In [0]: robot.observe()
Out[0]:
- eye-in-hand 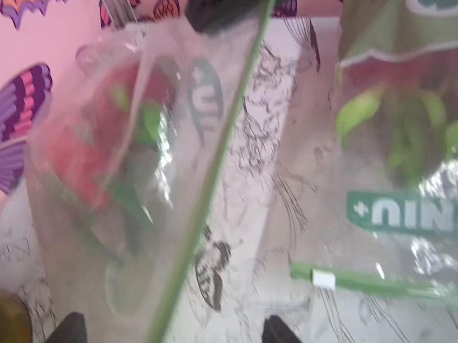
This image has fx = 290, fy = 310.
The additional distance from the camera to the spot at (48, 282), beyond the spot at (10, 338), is five centimetres.
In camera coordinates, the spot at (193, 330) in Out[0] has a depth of twenty-seven centimetres.
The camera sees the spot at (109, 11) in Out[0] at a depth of fifty-five centimetres.
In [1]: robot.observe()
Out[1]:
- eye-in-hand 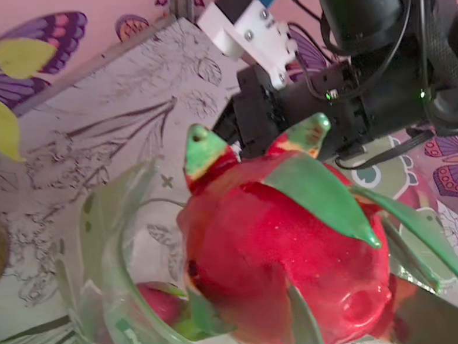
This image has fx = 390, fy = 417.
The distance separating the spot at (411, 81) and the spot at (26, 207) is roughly fifty-four centimetres.
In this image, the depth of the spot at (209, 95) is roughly seventy-six centimetres.
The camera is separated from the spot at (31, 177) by sixty-four centimetres.
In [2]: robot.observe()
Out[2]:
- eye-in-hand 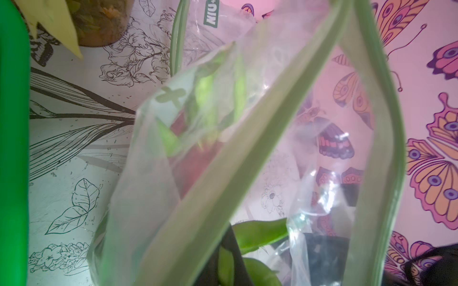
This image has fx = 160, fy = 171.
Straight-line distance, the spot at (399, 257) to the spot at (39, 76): eighty-two centimetres.
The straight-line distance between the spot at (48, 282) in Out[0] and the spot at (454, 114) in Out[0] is forty centimetres.
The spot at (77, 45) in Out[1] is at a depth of seventy-seven centimetres.
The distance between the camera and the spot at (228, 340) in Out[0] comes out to twenty-six centimetres.
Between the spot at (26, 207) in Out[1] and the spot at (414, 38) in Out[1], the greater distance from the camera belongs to the spot at (26, 207) in Out[1].
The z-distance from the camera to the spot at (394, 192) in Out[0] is twenty-three centimetres.
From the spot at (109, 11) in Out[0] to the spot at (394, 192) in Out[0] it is fifty-six centimetres.
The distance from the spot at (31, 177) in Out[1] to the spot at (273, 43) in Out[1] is forty-five centimetres.
